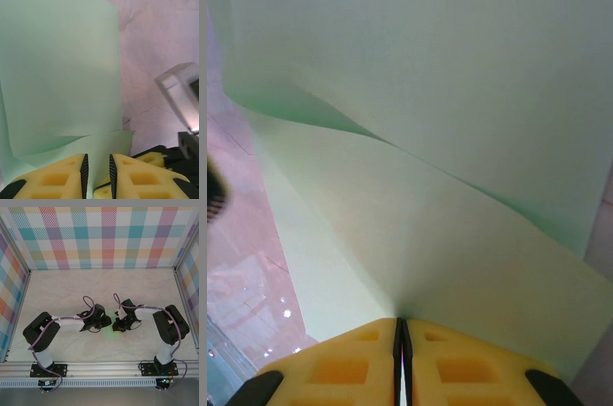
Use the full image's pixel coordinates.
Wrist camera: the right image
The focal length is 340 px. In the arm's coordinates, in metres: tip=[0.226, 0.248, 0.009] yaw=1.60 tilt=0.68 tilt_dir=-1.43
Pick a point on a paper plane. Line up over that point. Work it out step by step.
Paper plane: at (471, 111)
Spot straight below the gripper: (408, 330)
Offset right in the image ≈ 0.015 m
Offset up in the image ≈ 0.063 m
Image right, in the arm's axes = (cos(yaw), sin(yaw)) = (cos(1.60), sin(1.60)) = (-0.029, 1.000)
Image up, in the arm's axes = (-sin(yaw), cos(yaw)) = (-1.000, -0.029)
Move = offset right * image right + offset up * image up = 0.015 * (-0.029, 1.000) + 0.063 * (-1.000, -0.029) = (-0.063, 0.013) m
Target = tip + move = (0.226, 0.248) + (-0.063, 0.013) = (0.163, 0.261) m
Length of the move = sqrt((-0.063)^2 + 0.013^2) = 0.064 m
Lined up already (within 0.02 m)? 0.064 >= 0.02, so no
